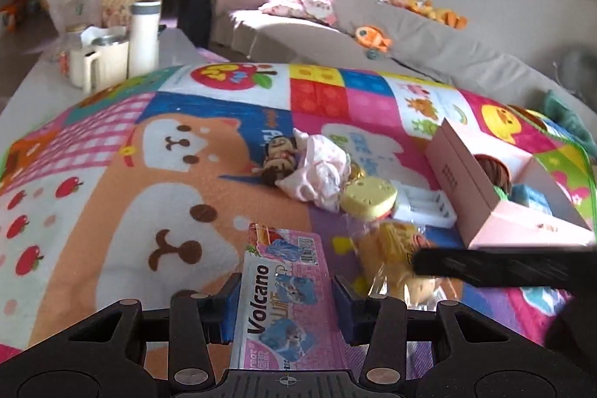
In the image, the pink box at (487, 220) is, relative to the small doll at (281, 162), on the right.
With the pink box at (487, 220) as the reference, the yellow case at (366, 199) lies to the left in the picture.
